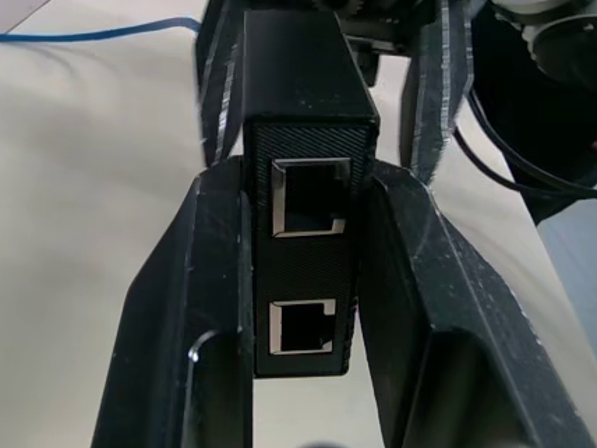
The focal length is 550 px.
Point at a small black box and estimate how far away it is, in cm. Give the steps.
Pixel: (311, 116)
Opposite edges: (248, 193), (361, 193)
Span in pixels = 361 − 248 = 113 px
True span ≈ 1.7 cm
Distance from the camera = focal length × true span ÷ span in pixels = 550 × 1.7 ÷ 113 = 8.3 cm
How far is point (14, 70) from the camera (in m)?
0.351
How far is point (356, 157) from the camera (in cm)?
8.3
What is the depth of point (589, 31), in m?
0.272
